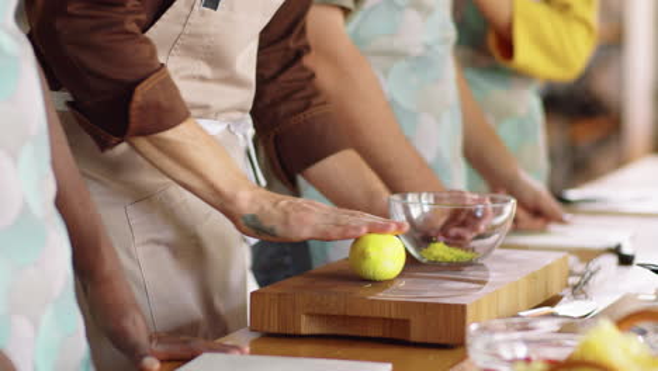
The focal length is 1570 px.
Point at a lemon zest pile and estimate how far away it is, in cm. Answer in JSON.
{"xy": [446, 253], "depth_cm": 188.9}
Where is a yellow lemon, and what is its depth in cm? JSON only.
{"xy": [377, 257], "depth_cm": 178.4}
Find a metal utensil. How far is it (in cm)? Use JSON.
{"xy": [564, 309], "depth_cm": 179.7}
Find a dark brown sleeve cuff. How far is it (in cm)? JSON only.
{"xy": [134, 113], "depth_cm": 172.6}
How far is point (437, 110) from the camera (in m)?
2.533
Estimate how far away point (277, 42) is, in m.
2.151
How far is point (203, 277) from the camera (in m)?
2.010
